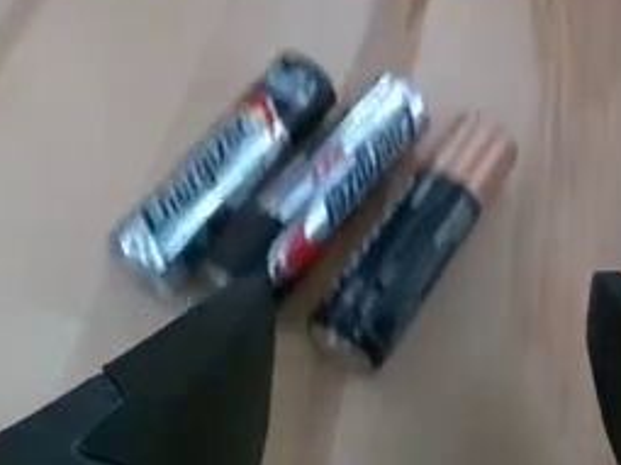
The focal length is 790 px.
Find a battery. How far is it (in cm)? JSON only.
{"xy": [161, 239], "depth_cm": 12.4}
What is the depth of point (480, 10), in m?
0.171
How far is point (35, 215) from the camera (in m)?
0.140
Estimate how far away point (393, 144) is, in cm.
13.6
